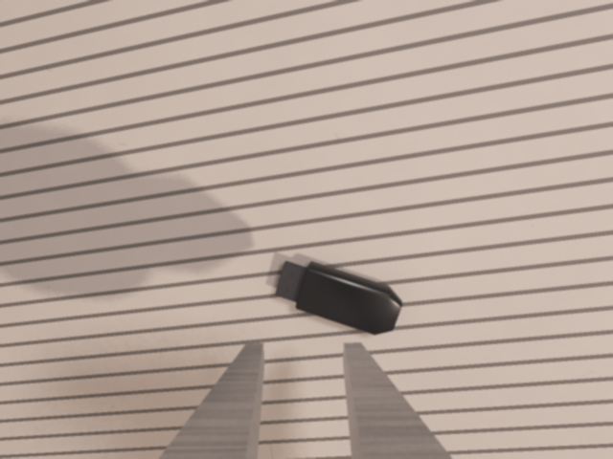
* **farthest of point (164, 347) and point (524, 276):** point (164, 347)
* **nearer to lens (point (90, 416) / point (489, 368)):** point (489, 368)
* **the plug seen at (340, 296) depth (from camera) (inches):** 6.7
* **point (389, 79) depth (from camera) (inches):** 6.4
